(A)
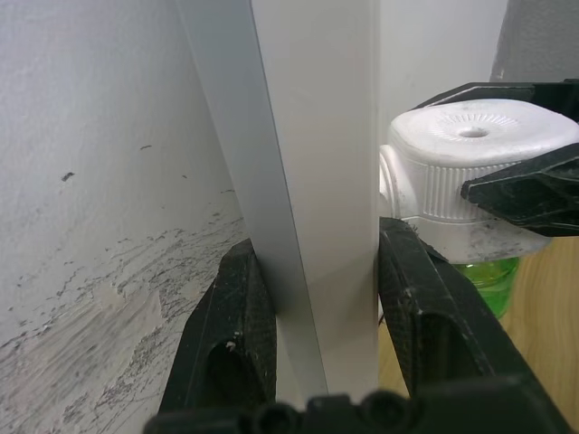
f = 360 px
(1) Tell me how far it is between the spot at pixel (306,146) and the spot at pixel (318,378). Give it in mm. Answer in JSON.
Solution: {"result_mm": 73}
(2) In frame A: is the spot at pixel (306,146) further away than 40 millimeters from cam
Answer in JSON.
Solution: {"result": true}
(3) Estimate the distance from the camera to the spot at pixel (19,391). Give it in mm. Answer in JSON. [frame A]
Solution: {"result_mm": 124}
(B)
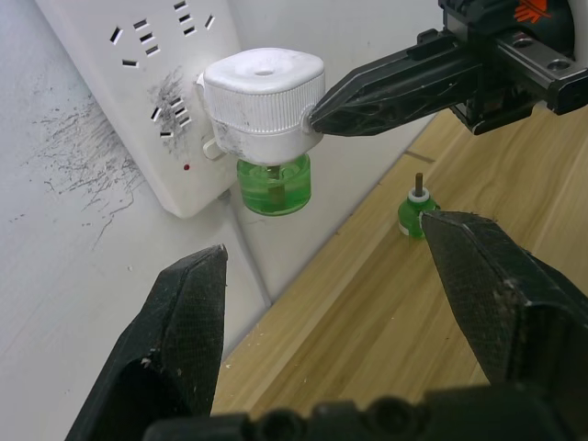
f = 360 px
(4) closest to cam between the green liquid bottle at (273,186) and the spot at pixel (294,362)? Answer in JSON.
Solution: {"result": "green liquid bottle at (273,186)"}
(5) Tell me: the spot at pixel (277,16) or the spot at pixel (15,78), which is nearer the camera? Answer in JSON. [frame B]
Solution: {"result": "spot at pixel (15,78)"}
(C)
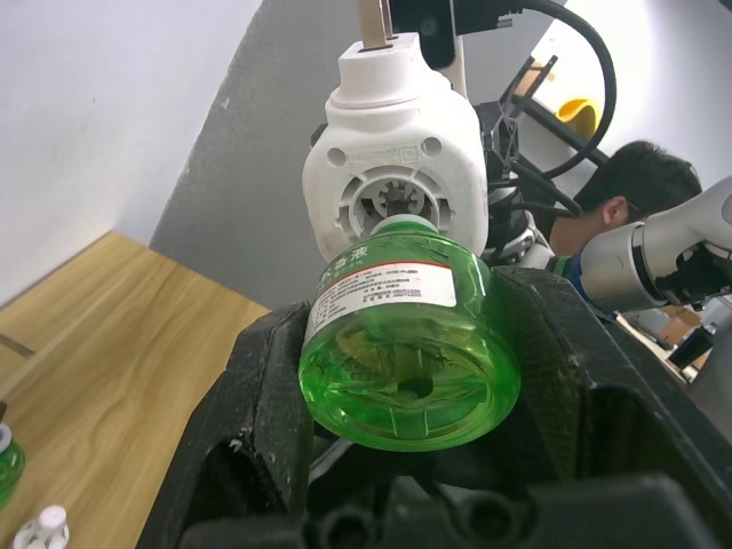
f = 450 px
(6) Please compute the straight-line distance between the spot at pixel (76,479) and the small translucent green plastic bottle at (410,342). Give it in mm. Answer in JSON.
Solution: {"result_mm": 281}
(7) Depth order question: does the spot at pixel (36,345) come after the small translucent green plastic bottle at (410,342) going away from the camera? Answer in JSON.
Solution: {"result": true}
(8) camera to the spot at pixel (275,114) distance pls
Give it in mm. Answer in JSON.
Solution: {"result_mm": 553}
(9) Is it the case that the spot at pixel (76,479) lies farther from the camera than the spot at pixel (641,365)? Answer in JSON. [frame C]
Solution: {"result": true}
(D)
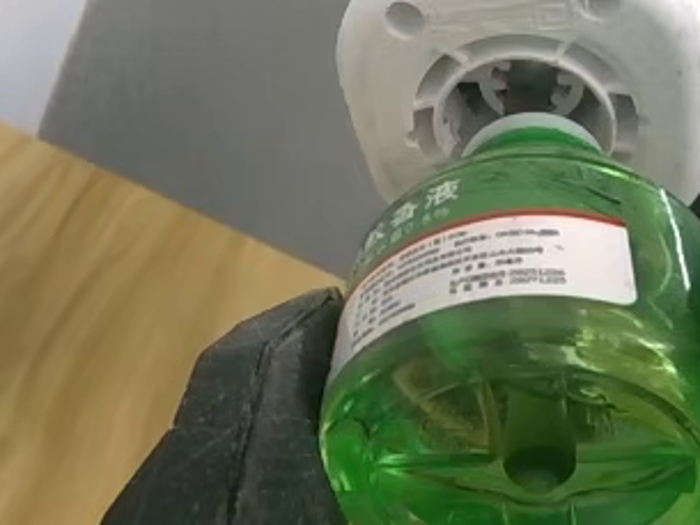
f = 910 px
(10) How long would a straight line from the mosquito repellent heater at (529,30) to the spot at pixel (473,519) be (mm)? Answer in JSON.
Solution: {"result_mm": 62}
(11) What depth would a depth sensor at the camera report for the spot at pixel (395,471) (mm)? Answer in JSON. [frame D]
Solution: {"result_mm": 91}
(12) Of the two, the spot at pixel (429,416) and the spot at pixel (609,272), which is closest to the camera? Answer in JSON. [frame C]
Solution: {"result": "spot at pixel (429,416)"}
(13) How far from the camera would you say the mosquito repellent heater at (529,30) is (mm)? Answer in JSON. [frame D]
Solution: {"result_mm": 116}
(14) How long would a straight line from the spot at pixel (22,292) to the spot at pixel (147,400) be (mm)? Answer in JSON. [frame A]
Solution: {"result_mm": 91}
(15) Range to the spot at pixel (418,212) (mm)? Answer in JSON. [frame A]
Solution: {"result_mm": 115}
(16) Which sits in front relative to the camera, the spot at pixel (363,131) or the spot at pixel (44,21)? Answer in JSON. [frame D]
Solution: {"result": "spot at pixel (363,131)"}
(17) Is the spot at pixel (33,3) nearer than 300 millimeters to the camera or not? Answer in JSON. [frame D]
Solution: {"result": false}
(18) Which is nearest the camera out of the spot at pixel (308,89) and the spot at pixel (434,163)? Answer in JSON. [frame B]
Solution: {"result": "spot at pixel (308,89)"}
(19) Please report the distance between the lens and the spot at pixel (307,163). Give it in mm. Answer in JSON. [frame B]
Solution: {"result_mm": 212}
